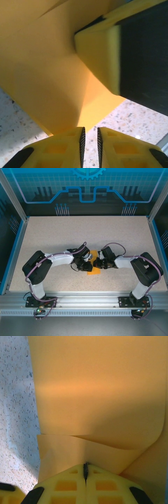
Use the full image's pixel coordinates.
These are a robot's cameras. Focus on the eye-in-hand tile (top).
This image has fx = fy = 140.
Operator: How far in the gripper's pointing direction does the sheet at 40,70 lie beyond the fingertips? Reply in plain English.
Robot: About 0.8 centimeters.
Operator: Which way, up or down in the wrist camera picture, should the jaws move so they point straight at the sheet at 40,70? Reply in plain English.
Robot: Needs to go up.
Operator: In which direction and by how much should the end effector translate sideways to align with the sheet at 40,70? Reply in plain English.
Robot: About 3.1 centimeters to the left.
